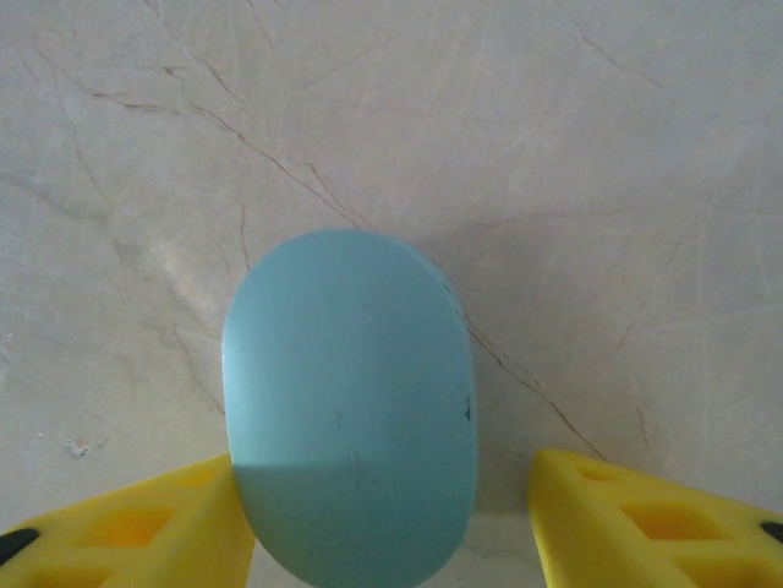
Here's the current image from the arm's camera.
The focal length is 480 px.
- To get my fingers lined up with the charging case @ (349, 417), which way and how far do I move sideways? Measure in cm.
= 0.7 to the left
